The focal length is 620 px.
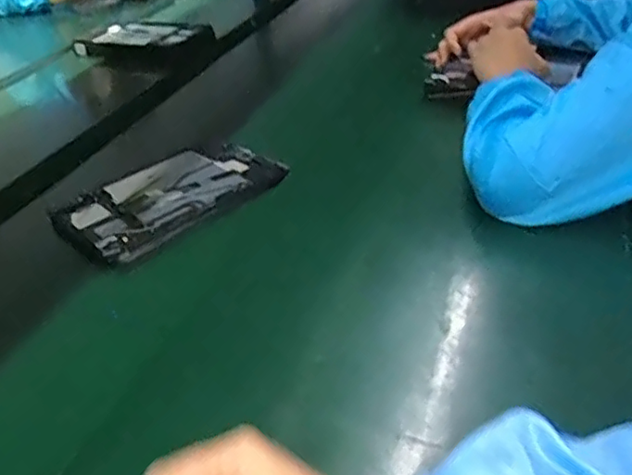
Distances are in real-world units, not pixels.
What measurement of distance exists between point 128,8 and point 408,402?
1346mm

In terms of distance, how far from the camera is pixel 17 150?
5.975ft

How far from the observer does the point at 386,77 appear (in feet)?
3.995

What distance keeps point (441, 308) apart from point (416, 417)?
0.410 ft

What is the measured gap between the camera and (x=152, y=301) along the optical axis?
1.886ft

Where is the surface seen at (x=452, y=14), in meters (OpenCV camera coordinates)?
(0.274, -0.447, 1.243)

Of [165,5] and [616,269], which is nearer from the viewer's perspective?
[616,269]

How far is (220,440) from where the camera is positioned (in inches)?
12.01

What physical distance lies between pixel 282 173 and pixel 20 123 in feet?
4.398

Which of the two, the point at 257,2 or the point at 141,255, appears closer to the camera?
the point at 141,255

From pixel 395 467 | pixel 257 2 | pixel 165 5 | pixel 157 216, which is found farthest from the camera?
pixel 257 2

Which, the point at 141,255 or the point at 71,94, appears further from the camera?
the point at 71,94

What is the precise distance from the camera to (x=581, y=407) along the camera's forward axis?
46.5 cm

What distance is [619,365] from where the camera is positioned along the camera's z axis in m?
0.490

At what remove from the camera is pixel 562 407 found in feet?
1.517

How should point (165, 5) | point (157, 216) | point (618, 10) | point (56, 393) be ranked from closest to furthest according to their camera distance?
point (56, 393), point (157, 216), point (618, 10), point (165, 5)

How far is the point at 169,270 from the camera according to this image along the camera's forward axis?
1.920 ft

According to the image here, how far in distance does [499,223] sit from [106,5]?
122.9 centimetres

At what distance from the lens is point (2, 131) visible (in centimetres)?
177.6

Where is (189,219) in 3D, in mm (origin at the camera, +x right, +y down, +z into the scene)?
(-137, -20, 669)

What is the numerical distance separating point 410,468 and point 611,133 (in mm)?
376

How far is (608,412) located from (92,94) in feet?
5.235

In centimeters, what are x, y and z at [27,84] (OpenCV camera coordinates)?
(-79.8, -42.1, 171.2)
